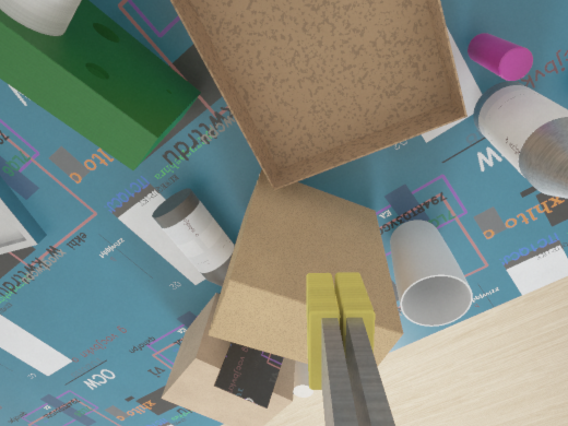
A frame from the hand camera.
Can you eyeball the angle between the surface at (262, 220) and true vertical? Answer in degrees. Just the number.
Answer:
0
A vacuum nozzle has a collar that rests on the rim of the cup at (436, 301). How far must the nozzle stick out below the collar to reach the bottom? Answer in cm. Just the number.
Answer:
9.7
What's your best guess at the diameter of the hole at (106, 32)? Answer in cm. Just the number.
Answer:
2.2
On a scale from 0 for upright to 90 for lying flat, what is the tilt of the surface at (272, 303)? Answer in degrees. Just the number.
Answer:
90
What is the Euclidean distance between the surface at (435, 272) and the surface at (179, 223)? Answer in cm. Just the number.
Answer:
26.0
